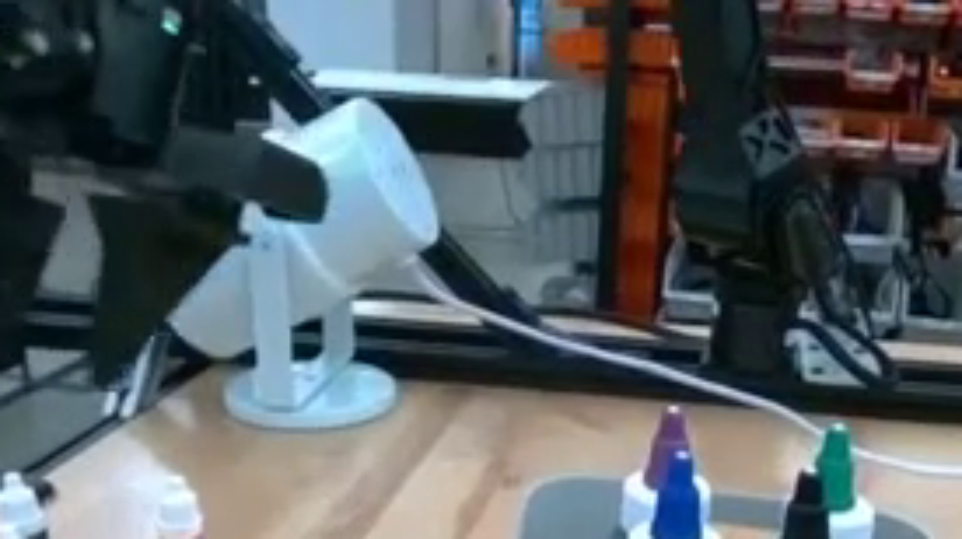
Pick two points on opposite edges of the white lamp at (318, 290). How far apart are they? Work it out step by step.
Actual size ≈ 18.9 cm
Edges: (249, 423), (401, 135)
Apparent size = √((401 - 249)² + (423 - 135)²) = 326 px
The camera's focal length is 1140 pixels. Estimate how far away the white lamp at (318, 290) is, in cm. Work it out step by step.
Depth = focal length · actual size / apparent size = 1140 · 18.9 / 326 = 66.1 cm
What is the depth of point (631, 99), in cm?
236.5
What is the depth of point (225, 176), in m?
0.370
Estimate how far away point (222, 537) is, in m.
0.529
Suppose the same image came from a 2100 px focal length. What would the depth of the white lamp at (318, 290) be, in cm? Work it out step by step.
Depth = focal length · actual size / apparent size = 2100 · 18.9 / 326 = 121.7 cm
